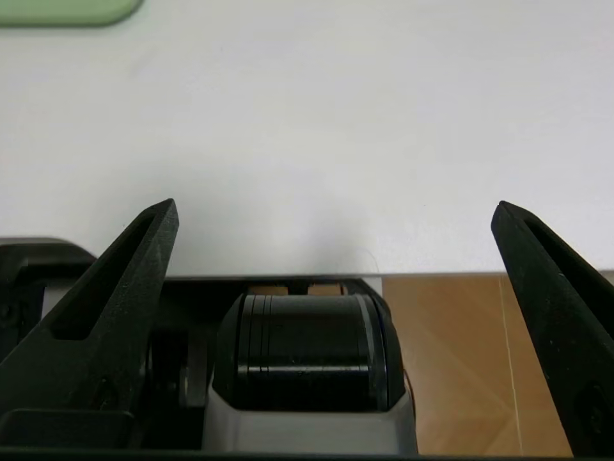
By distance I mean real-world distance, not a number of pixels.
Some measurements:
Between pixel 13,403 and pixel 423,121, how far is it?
about 26.3 cm
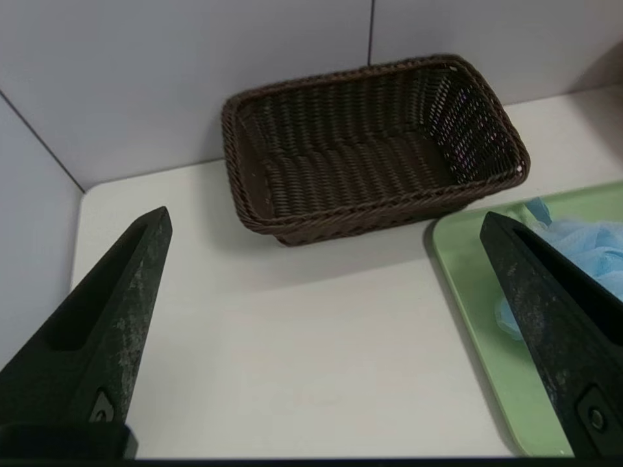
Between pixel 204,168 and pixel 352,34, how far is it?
about 25.6 cm
